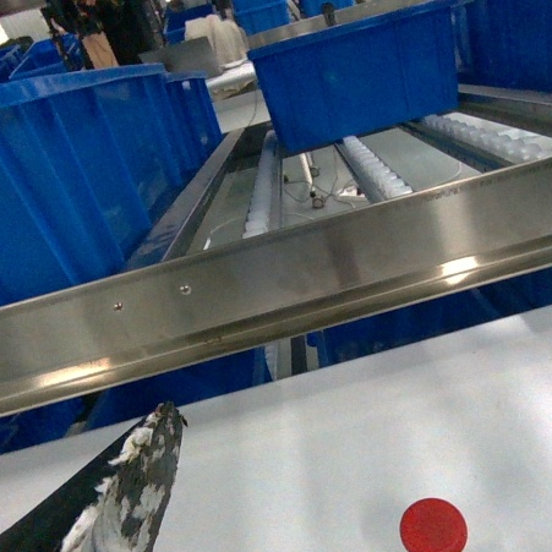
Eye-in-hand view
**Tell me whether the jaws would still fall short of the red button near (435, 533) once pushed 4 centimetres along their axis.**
yes

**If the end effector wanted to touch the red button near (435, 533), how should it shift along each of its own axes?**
right by 1.7 inches, then down by 7.2 inches, then forward by 3.9 inches

